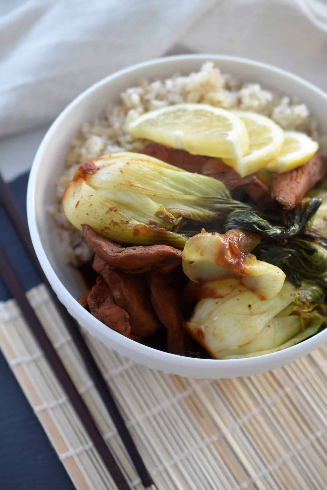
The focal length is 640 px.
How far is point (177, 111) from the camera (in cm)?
35.5
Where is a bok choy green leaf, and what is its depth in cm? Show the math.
Location: (271, 229)
Edge pixels: (223, 228), (316, 211)
Span in the image = sqrt((316 - 223)^2 + (228 - 211)^2) = 95 px
True span ≈ 4.6 cm
Depth = focal length * true span / span in the image = 640 * 4.6 / 95 = 31.0 cm
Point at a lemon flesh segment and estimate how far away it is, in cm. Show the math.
Location: (194, 129)
Edge pixels: (131, 121), (248, 137)
Span in the image = sqrt((248 - 131)^2 + (137 - 121)^2) = 118 px
True span ≈ 6.2 cm
Depth = focal length * true span / span in the image = 640 * 6.2 / 118 = 33.6 cm
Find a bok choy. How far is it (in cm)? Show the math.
Location: (143, 199)
Edge pixels: (64, 195), (252, 208)
Span in the image = sqrt((252 - 64)^2 + (208 - 195)^2) = 188 px
True span ≈ 9.1 cm
Depth = focal length * true span / span in the image = 640 * 9.1 / 188 = 31.0 cm
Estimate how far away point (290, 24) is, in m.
0.428
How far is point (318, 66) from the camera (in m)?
0.430
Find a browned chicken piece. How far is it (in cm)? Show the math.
Location: (131, 253)
Edge pixels: (87, 244), (180, 263)
Span in the image = sqrt((180 - 87)^2 + (263 - 244)^2) = 95 px
True span ≈ 4.4 cm
Depth = focal length * true span / span in the image = 640 * 4.4 / 95 = 29.6 cm
